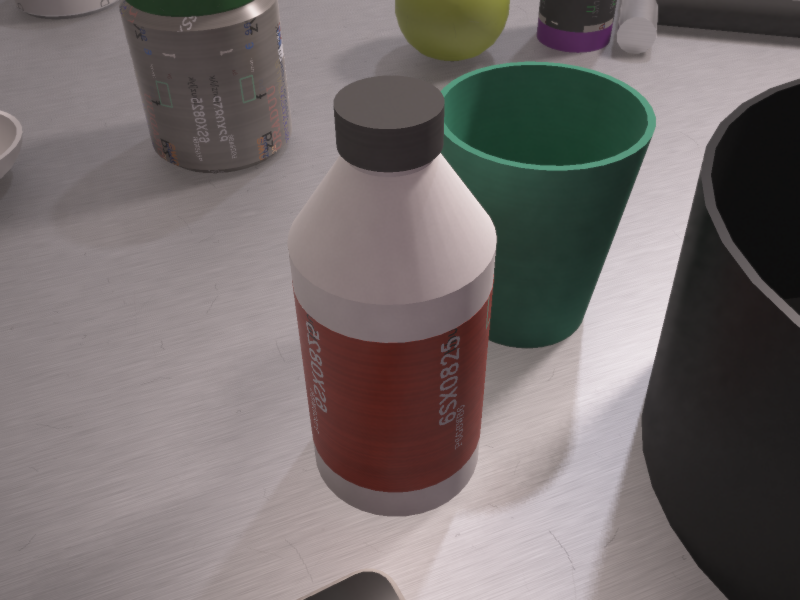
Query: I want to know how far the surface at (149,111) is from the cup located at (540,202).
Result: Approximately 10.0 inches.
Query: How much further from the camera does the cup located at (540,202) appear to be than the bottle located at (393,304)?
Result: 2.7 inches, approximately.
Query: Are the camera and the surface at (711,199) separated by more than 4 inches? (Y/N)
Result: Y
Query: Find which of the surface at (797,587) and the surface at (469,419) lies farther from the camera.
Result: It would be the surface at (469,419).
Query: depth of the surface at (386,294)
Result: Depth: 8.8 inches.
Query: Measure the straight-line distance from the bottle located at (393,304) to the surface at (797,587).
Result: Approximately 5.7 inches.
